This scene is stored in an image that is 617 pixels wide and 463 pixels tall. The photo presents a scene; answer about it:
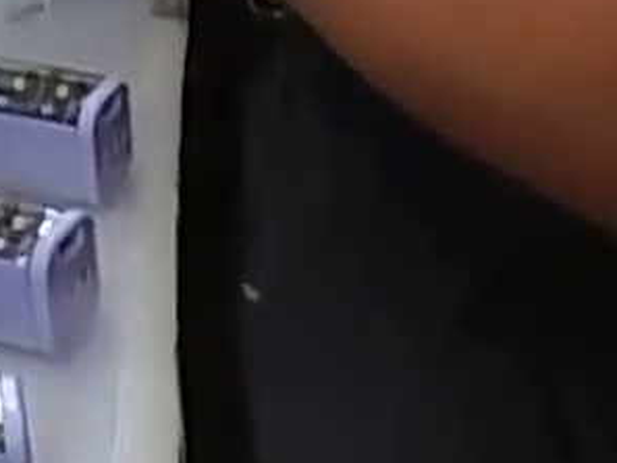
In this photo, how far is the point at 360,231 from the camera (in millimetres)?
753

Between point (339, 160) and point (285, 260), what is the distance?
0.256 feet

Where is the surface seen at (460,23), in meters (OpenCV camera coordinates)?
(0.057, -0.078, 0.594)

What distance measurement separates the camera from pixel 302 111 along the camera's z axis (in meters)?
0.698

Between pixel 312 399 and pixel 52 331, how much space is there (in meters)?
0.185

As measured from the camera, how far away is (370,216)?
74.8 centimetres

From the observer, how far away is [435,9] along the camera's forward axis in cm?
58.3

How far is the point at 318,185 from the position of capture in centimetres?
73.9

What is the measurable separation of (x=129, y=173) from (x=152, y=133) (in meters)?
0.035

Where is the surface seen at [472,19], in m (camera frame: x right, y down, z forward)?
(0.061, -0.079, 0.588)

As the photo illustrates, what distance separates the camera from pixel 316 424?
597mm

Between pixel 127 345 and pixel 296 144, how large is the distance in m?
0.279

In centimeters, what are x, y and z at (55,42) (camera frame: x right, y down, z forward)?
(-10.5, -7.8, 64.3)

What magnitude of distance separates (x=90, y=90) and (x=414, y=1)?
134mm

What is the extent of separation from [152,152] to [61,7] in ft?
0.440

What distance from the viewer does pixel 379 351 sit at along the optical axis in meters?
0.632

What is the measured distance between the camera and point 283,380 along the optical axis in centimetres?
61.4

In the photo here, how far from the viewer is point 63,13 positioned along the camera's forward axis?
2.127 ft
